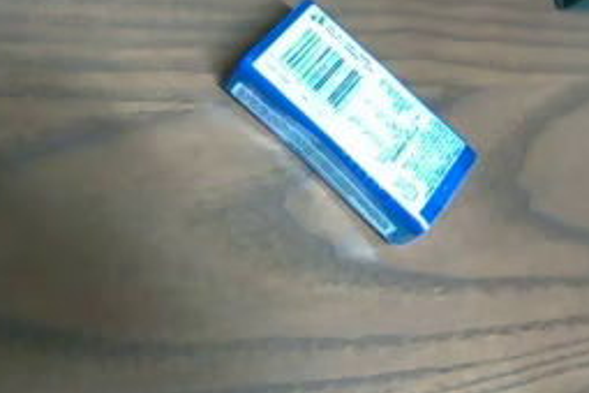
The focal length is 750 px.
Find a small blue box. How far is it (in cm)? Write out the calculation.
Position in the image: (331, 100)
Opposite edges: (263, 37), (443, 207)
Span in the image = √((443 − 263)² + (207 − 37)²) = 248 px
Physical span ≈ 7.6 cm
Depth = focal length × physical span / span in the image = 750 × 7.6 / 248 = 23.0 cm
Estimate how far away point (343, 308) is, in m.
0.230
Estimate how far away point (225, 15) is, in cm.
25.6
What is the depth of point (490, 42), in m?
0.296
